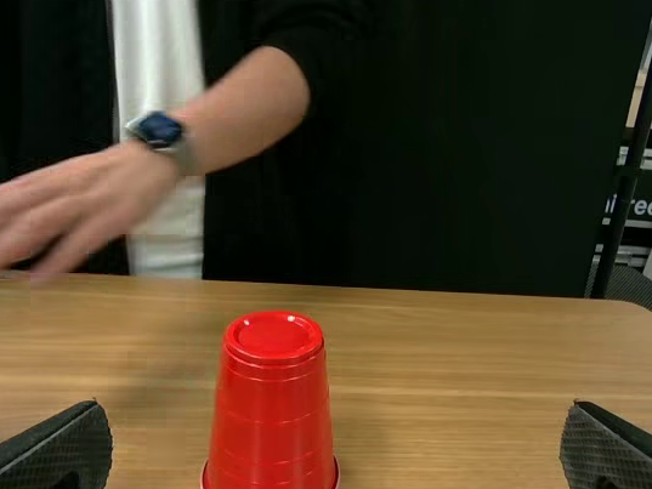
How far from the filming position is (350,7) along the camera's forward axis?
58.2 cm

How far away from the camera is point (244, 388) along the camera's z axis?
10.84 inches

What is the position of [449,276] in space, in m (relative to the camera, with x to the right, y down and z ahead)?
(0.237, 0.061, 0.898)

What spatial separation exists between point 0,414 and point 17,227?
0.17 metres

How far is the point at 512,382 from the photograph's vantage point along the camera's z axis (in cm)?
45.4

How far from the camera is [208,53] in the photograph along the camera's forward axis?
0.59 meters

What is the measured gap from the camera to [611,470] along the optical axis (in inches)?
2.99

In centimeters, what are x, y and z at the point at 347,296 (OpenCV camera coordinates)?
(2.9, 6.9, 62.1)

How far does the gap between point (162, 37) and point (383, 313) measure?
428mm

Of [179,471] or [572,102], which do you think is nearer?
[179,471]

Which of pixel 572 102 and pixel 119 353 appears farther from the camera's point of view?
pixel 572 102

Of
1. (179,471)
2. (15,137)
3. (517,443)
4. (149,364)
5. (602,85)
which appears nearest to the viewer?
(179,471)

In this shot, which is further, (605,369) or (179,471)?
(605,369)

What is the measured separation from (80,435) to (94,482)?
0.01 m

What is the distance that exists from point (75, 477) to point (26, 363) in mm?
431

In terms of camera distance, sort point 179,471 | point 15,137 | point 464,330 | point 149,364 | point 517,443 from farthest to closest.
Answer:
1. point 15,137
2. point 464,330
3. point 149,364
4. point 517,443
5. point 179,471

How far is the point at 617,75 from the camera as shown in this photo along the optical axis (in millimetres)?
824

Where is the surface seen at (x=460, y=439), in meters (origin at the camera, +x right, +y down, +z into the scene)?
(0.109, 0.158, 0.374)

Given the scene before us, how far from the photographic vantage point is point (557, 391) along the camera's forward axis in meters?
0.45

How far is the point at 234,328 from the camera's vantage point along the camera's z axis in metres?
0.30

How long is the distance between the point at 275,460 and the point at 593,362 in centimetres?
38.5

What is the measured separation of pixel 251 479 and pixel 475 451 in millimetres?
181

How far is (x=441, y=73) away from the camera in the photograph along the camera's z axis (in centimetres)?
78.0
